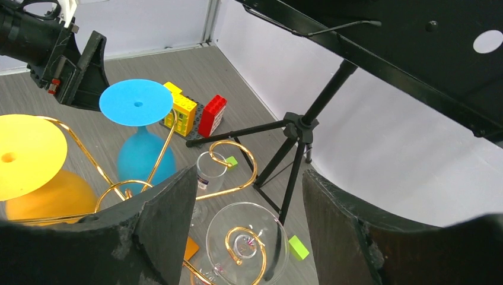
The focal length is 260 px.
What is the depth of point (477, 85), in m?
0.28
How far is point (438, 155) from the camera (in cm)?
52.4
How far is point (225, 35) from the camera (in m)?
0.91
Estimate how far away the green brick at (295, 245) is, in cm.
54.2
